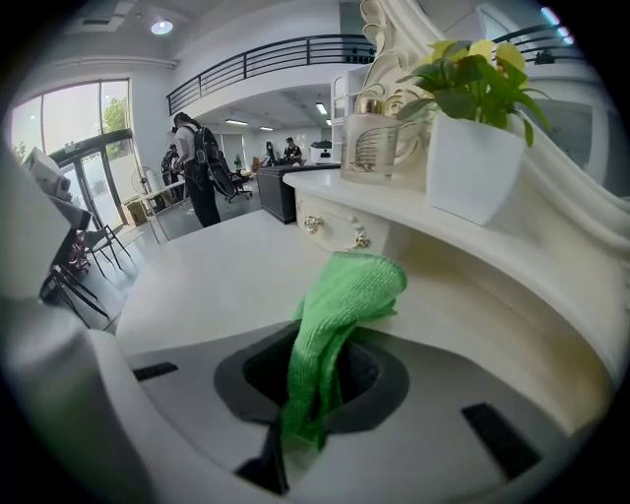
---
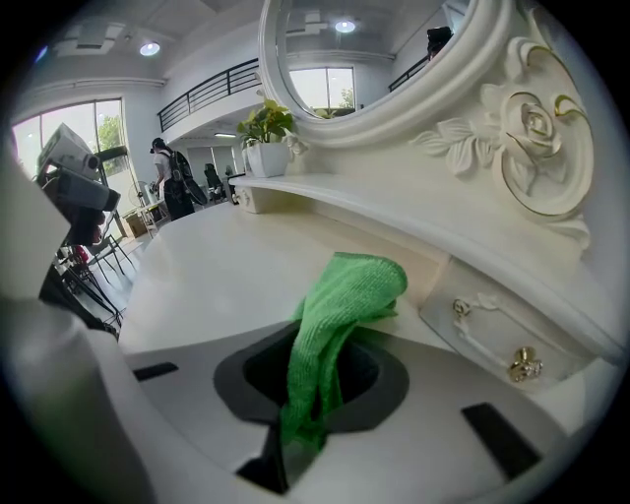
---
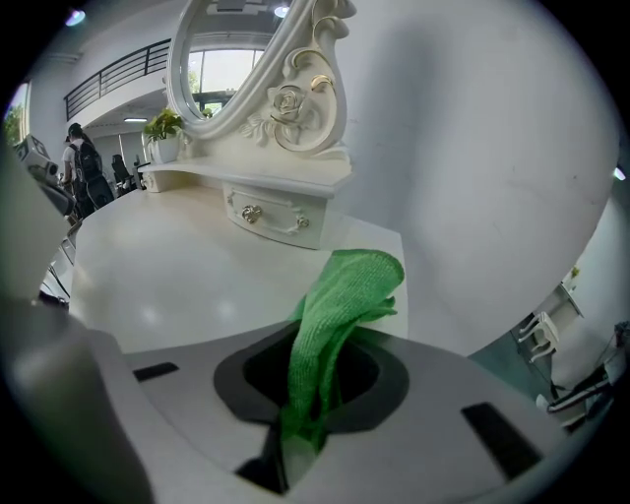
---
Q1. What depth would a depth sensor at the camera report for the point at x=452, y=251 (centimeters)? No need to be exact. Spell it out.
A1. twenty-eight centimetres

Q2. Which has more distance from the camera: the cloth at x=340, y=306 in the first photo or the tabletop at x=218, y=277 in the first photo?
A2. the tabletop

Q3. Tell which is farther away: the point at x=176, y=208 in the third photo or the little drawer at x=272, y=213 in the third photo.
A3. the point at x=176, y=208 in the third photo

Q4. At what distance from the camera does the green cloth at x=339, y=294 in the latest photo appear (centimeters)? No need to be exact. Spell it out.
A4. eight centimetres

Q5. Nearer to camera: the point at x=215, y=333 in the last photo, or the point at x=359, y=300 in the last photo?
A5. the point at x=359, y=300 in the last photo

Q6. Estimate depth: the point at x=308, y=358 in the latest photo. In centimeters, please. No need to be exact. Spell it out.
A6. seven centimetres

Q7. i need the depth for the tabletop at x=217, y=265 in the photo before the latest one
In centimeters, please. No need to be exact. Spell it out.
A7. twenty centimetres

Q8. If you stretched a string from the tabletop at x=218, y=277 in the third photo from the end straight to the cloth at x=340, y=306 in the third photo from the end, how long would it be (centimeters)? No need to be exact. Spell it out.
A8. sixteen centimetres

